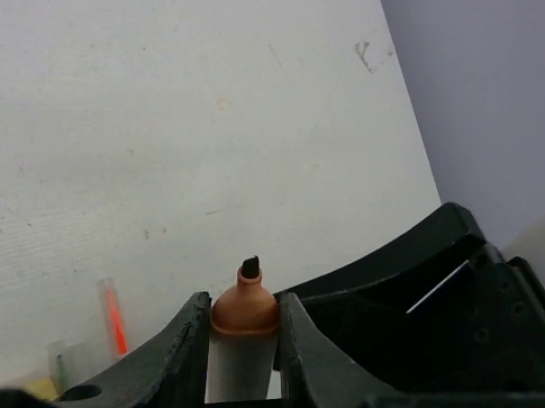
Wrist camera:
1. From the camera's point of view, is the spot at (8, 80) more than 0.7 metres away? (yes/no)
No
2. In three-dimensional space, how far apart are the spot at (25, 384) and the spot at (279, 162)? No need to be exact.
0.28 metres
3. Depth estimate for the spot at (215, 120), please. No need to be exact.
0.40 metres
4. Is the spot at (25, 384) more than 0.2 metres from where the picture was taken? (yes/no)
Yes
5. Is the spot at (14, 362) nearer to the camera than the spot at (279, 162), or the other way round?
The spot at (14, 362)
